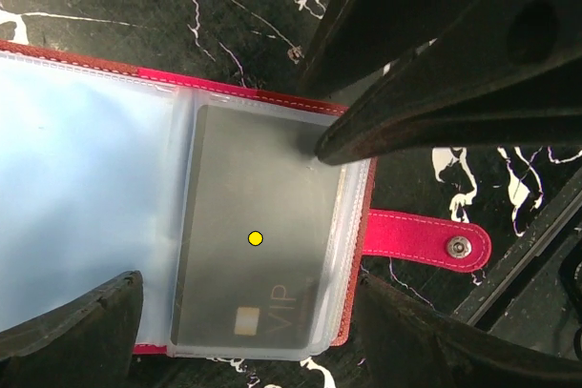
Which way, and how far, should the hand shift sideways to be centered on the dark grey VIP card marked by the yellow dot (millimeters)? right by 3 mm
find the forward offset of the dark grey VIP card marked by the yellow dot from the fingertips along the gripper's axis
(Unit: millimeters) 11 mm
